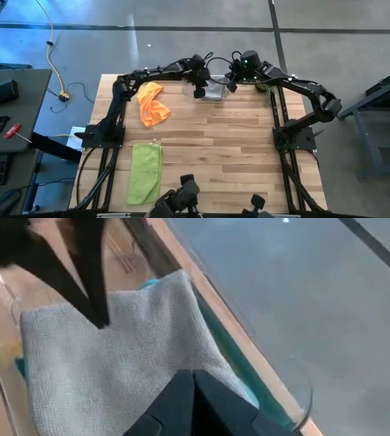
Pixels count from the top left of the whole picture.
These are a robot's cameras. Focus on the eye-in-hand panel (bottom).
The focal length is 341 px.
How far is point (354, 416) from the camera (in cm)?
119.2
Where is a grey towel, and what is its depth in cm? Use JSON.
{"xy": [120, 372], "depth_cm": 25.2}
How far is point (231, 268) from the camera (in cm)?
149.5
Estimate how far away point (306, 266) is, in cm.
152.9
